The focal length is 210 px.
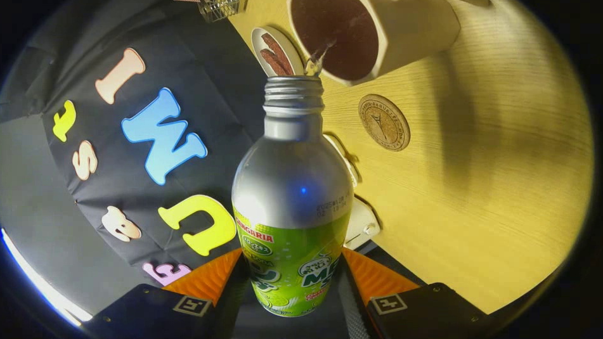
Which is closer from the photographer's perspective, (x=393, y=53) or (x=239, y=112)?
(x=393, y=53)

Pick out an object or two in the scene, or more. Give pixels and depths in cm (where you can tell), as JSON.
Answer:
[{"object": "black cloth wall", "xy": [102, 128]}, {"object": "cup", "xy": [368, 26]}, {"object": "little dish", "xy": [274, 52], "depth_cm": 38.3}, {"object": "small wire basket", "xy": [220, 3]}, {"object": "bottle", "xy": [291, 199], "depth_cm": 8.1}, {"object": "pale wood-grain table", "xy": [482, 185]}]

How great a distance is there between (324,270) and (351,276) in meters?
0.016

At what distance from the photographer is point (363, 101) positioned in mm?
288

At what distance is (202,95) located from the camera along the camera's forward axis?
2.125 ft

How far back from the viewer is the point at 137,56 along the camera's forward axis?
20.33 inches

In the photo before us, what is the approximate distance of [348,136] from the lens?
0.425 metres

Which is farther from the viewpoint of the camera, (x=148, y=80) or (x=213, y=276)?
(x=148, y=80)

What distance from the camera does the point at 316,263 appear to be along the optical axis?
0.323 ft

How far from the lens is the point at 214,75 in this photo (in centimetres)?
63.2

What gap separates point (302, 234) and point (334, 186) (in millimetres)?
28

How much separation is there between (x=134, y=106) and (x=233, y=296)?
89.2 cm

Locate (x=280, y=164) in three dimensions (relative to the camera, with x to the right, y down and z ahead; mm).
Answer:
(-8, -2, 83)

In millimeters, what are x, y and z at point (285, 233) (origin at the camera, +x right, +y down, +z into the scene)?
(-7, 31, 85)

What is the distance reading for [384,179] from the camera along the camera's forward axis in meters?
0.407

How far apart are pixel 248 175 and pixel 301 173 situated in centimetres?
2.3

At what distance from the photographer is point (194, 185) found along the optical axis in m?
0.744

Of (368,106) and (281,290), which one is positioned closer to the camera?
(281,290)
